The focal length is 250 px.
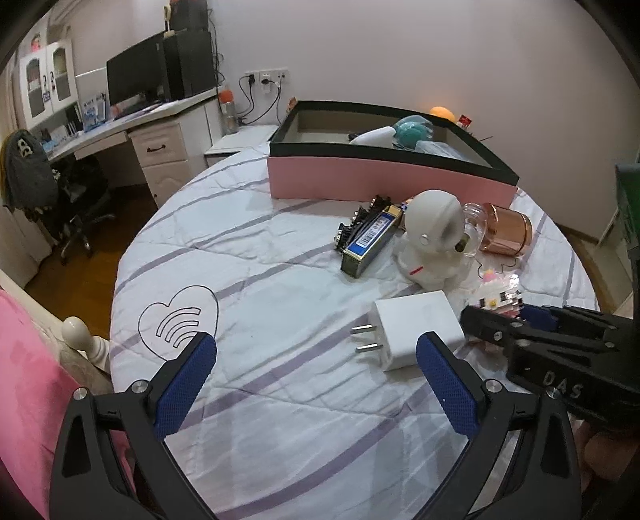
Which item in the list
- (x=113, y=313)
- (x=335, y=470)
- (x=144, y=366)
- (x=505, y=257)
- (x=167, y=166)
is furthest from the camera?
(x=167, y=166)

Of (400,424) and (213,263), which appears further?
(213,263)

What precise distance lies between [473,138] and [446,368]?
0.36 metres

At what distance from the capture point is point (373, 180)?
0.23m

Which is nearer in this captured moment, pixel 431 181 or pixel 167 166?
pixel 431 181

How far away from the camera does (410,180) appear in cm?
22.2

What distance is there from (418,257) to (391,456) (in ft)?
0.42

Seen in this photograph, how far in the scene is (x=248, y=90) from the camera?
1107 millimetres

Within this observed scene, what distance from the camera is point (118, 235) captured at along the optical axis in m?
1.28

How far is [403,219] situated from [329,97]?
4.166 feet

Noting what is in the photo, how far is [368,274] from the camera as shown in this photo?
177mm

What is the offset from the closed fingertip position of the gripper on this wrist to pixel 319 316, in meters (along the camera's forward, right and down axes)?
(0.021, 0.003, -0.002)

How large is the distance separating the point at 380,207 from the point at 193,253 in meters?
0.17

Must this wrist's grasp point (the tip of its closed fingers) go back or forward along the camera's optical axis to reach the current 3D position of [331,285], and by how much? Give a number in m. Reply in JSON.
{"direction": "forward", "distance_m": 0.039}

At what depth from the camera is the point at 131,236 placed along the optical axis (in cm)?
127.3

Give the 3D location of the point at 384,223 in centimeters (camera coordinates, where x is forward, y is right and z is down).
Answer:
(19.1, 5.7, -3.2)

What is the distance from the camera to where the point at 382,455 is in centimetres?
9.3

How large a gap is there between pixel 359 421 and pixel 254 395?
57mm

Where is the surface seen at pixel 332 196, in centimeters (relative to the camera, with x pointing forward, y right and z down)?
(24.2, 1.8, -6.7)

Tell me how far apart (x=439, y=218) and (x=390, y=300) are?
59 millimetres

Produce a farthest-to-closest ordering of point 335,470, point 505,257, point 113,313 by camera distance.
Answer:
1. point 505,257
2. point 113,313
3. point 335,470

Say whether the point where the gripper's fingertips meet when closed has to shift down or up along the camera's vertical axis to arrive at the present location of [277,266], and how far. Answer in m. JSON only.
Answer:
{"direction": "up", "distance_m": 0.032}

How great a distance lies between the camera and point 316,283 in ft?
0.56

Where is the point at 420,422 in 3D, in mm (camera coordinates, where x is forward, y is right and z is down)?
(104, 58, 86)

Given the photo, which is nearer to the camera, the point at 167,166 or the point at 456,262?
the point at 456,262

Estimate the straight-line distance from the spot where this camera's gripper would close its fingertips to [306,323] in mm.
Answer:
19

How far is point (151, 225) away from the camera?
216mm
